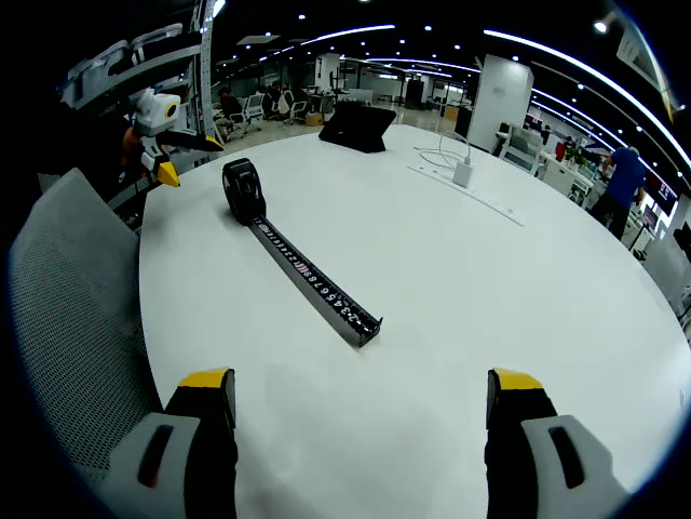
Guess how far the point at (352, 156) is from the lens. (in cm) Number only. 55.0
From the camera, how far is the point at (289, 106)? (in cm) Number only. 404.6
Need the closer of the point at (280, 129) and the point at (347, 382) to the camera. point at (347, 382)
Not the pixel distance, the real one: how far is the point at (347, 382) from the point at (280, 129)? (in cm) Number only. 493.5
Let me know the depth of the point at (326, 181). (in cm) Number only. 42.3
How far from the point at (326, 181) is the point at (189, 110)? (in cm) Number only. 149.6
Measure the point at (289, 106) to the point at (472, 105), straight line. (in cm) Number only. 408.2
